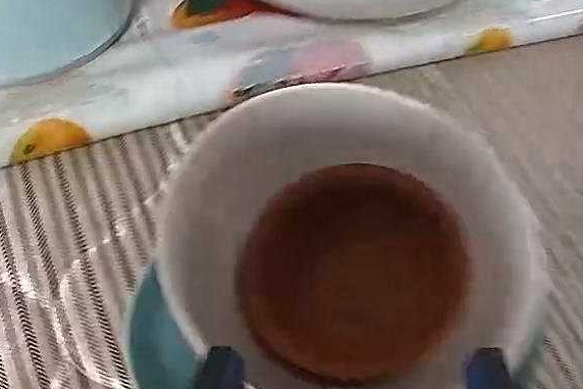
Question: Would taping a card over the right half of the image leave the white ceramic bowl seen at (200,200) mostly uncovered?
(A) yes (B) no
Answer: A

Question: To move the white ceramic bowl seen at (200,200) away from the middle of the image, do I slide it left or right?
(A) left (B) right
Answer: A

